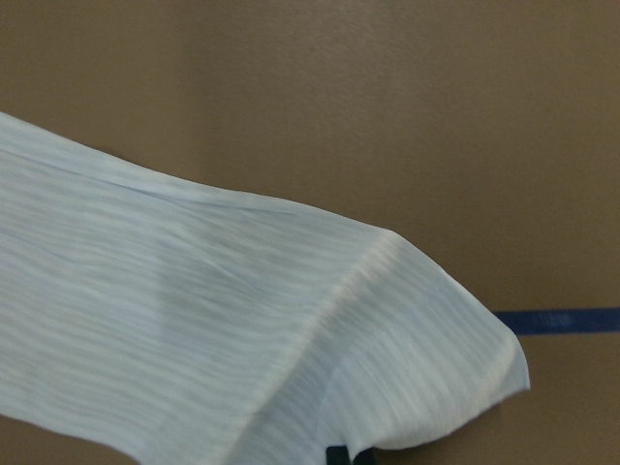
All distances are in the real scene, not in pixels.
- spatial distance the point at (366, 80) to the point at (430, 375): 13cm
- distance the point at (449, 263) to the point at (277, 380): 9cm
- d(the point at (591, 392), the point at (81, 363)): 21cm
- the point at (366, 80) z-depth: 20cm
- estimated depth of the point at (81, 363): 19cm
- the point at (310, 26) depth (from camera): 20cm
